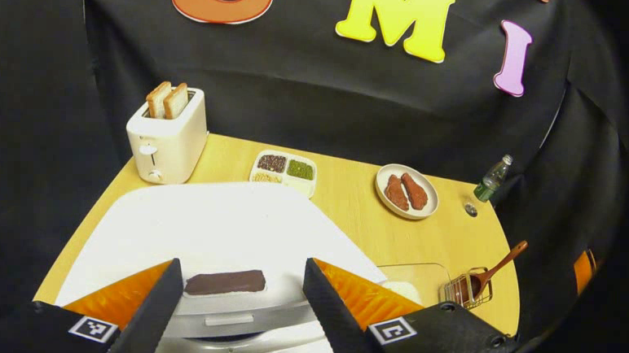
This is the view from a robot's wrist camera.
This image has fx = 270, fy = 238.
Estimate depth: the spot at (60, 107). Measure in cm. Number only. 43.0
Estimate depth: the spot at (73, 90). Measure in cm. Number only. 45.0
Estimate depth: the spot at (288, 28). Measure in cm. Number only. 55.2
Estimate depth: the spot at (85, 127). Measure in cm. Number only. 54.5
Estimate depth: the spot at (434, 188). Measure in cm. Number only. 67.1
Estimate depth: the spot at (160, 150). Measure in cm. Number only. 40.4
